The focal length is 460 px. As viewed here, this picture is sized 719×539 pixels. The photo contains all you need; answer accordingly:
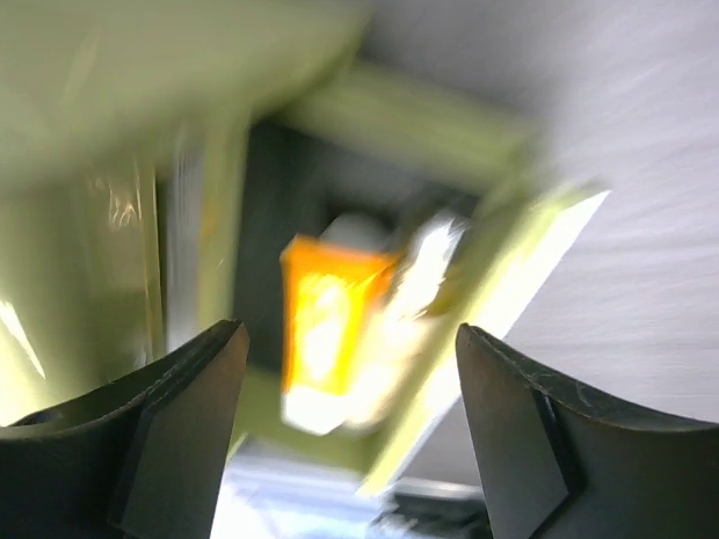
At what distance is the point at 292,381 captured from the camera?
26.4cm

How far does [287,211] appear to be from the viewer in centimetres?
24.9

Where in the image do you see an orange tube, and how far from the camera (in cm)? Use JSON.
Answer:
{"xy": [322, 328], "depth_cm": 23.5}

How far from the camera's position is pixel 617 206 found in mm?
212

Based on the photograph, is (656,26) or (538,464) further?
(656,26)

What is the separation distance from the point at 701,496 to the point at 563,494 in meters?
0.03

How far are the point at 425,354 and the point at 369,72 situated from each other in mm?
139

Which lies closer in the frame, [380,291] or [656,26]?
[656,26]

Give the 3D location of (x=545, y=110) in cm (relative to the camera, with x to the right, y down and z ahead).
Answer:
(8.1, -7.0, 19.9)

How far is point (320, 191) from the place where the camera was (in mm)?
236

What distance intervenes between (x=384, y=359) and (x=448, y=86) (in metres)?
0.14

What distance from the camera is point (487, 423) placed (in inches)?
4.51

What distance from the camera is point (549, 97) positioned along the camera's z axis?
0.20 metres

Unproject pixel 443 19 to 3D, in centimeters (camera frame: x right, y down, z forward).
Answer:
(3.5, -10.5, 19.1)

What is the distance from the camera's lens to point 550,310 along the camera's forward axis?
257 millimetres

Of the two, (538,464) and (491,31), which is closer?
(538,464)

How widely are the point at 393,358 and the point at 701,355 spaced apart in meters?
0.17

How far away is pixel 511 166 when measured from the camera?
0.16m
